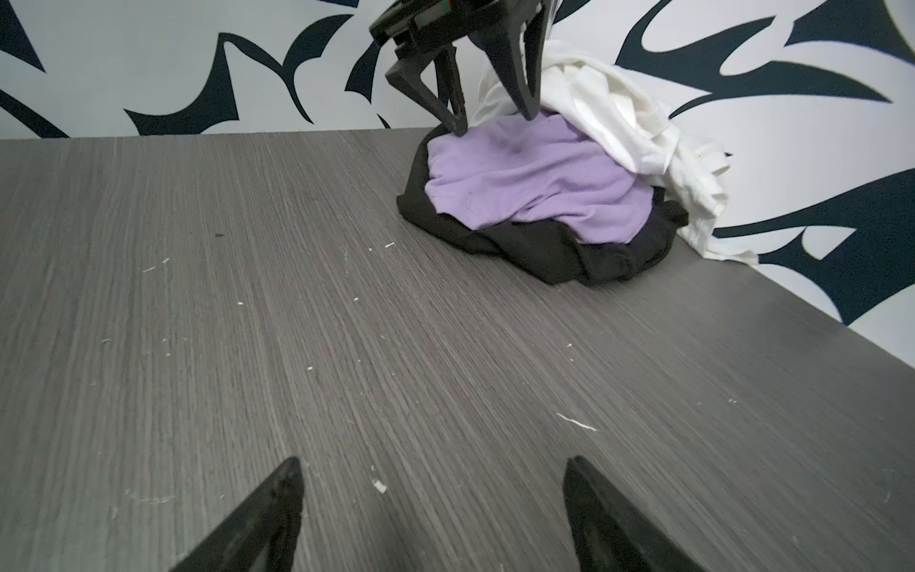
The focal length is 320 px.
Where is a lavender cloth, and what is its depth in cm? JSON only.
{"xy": [522, 171], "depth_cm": 27.9}
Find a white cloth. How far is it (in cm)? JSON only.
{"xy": [589, 90], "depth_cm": 30.7}
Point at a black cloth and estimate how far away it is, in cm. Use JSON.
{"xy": [541, 247], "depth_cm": 26.1}
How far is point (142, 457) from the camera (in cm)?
14.1
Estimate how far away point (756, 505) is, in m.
0.171
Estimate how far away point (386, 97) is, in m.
0.501
